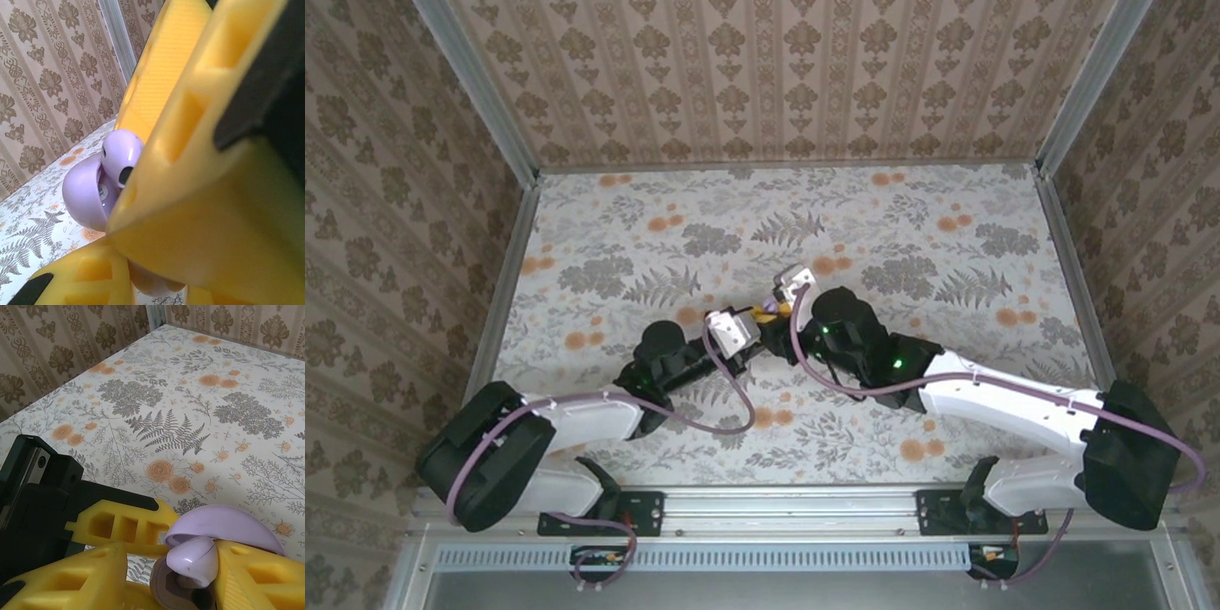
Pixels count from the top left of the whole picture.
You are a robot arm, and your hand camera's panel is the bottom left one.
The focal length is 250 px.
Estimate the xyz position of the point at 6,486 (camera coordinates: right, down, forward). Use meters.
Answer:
(-0.068, 0.014, 0.119)

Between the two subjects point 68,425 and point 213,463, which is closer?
point 213,463

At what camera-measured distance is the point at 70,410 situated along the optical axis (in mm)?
517

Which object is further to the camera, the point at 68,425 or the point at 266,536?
the point at 68,425

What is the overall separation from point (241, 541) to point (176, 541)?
0.026m

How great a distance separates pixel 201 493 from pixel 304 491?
0.134 meters

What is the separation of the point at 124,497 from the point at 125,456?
0.891 feet

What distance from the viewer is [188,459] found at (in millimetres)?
379

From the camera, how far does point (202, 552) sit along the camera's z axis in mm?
82

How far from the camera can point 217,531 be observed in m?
0.090

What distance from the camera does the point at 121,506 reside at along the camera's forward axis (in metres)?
0.136

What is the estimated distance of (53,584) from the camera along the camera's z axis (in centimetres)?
6.9

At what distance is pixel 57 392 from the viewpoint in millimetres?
570

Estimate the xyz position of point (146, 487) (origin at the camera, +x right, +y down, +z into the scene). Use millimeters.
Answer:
(-7, 43, 362)

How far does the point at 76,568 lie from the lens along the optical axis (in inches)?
2.84

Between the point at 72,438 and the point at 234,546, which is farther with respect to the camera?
the point at 72,438
